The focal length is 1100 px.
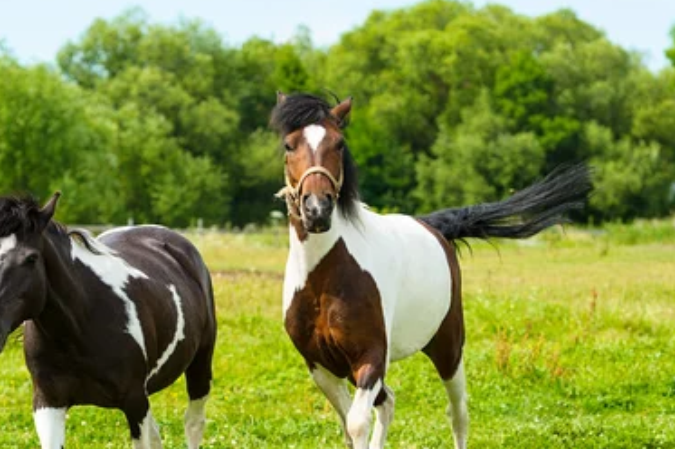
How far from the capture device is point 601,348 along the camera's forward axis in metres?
13.3

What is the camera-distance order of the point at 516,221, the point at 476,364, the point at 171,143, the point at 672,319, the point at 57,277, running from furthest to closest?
the point at 171,143 → the point at 672,319 → the point at 476,364 → the point at 516,221 → the point at 57,277

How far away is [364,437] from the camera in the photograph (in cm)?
677

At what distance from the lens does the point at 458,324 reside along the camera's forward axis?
8.38 metres

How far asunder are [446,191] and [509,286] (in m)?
44.8

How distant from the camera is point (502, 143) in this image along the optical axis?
62610mm

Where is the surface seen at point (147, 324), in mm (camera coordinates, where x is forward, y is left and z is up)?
(6944, 1203, -636)

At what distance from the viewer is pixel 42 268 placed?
629 centimetres

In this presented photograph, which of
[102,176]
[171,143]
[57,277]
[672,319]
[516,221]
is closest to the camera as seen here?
[57,277]

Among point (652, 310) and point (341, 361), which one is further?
point (652, 310)

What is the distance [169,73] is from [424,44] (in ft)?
53.0

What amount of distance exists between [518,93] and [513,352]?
5377 centimetres

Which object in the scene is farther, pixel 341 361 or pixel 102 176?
pixel 102 176

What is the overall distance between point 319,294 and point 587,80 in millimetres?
62072

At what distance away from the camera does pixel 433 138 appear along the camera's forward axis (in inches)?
2774

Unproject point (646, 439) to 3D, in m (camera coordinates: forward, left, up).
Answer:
(9.80, -2.75, -1.91)

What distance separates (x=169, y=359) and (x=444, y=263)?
222cm

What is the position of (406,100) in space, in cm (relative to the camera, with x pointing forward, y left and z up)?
(6919, -432, 778)

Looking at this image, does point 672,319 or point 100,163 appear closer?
point 672,319

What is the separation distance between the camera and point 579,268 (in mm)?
26232

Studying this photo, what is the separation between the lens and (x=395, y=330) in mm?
7634

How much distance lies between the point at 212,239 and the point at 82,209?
389 inches

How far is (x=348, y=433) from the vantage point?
7507mm
